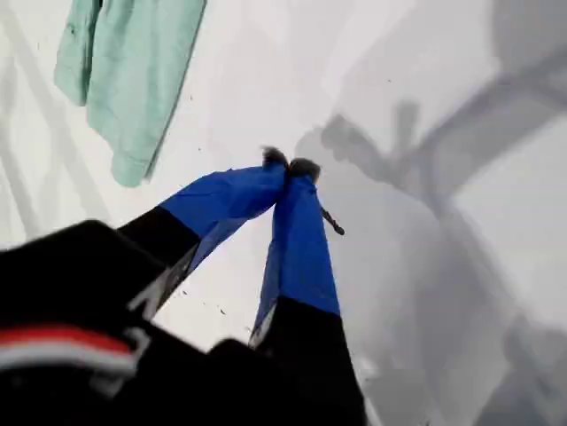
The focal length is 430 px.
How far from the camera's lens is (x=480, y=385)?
0.530 feet

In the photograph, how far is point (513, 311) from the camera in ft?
0.488

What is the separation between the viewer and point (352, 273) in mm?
190

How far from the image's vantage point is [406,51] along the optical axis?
0.153 meters

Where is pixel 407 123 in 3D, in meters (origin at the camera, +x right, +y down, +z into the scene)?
(0.046, -0.032, 0.158)

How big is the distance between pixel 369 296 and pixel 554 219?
76 millimetres

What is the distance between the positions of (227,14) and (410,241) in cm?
13.6

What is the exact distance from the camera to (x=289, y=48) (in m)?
0.187

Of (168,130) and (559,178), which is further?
(168,130)

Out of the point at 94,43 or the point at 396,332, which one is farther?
the point at 94,43

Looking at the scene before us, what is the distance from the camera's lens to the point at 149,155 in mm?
274

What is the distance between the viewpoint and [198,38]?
0.741 ft

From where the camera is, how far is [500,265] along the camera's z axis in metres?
0.148

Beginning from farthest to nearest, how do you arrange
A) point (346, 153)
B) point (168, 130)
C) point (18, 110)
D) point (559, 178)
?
1. point (18, 110)
2. point (168, 130)
3. point (346, 153)
4. point (559, 178)

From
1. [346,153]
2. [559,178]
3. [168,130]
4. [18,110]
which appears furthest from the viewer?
[18,110]

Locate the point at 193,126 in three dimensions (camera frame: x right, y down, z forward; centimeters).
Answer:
(-4.9, -4.9, 24.3)

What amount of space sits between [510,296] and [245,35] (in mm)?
156

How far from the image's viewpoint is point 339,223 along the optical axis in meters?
0.188

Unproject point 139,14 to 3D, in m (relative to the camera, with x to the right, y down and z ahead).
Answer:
(-0.080, -0.112, 0.247)

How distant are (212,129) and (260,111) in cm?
3.7

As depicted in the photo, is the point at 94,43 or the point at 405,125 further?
the point at 94,43

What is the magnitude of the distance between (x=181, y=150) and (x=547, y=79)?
18.7 cm

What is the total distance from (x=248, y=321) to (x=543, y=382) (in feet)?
0.459
